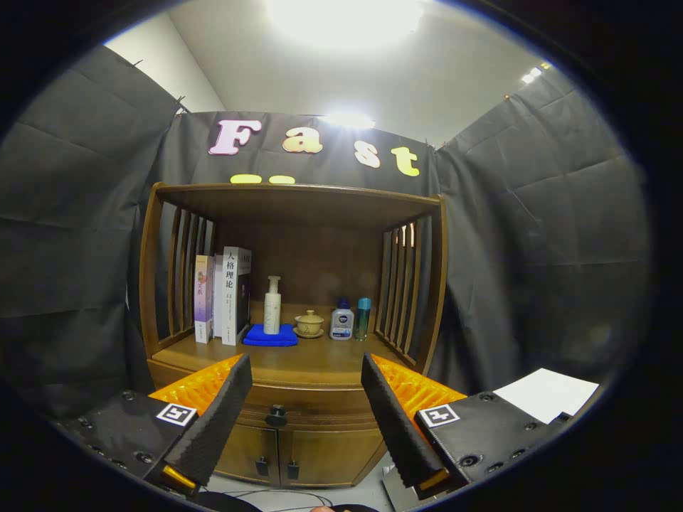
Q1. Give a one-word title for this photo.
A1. Cabinet

Q2. How far is the spot at pixel (467, 343) from me, looking through this camera? Roughly is fine.
A2. 35 inches

Q3. I want to know how far the spot at pixel (202, 125) is from the camera. Roughly is fine.
A3. 38 inches

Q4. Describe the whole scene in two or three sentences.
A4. Two gripper jaws with orange inner pads point toward a wooden cabinet with an open shelf holding books, bottles, a folded blue cloth and a small lidded bowl. Dark sheets hang around the cabinet, and colourful letters are stuck on the one behind it. A bright light shines from the ceiling.

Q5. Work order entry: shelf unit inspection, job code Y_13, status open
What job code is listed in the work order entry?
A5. The job code listed is Y_13.

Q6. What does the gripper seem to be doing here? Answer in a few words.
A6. Approaching a wooden cabinet

Q7. Determine whether the spot at pixel (307, 407) or the spot at pixel (388, 373) is closer to the camera.
A7. the spot at pixel (388, 373)

